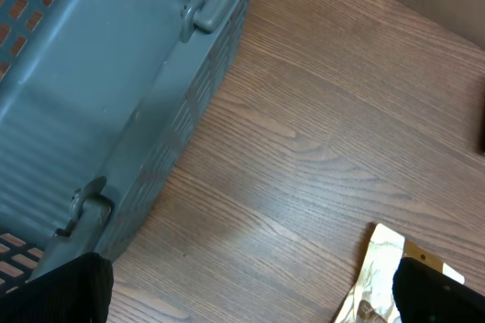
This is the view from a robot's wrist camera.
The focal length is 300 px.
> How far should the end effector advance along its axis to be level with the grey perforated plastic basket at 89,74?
334 mm.
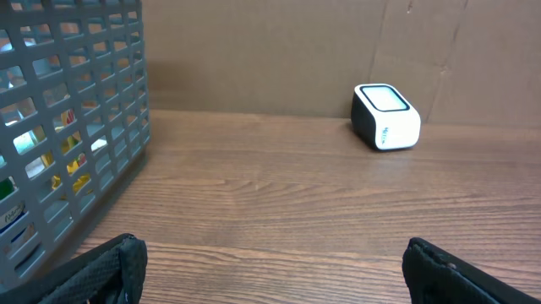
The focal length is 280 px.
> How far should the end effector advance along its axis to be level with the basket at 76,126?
163 mm.
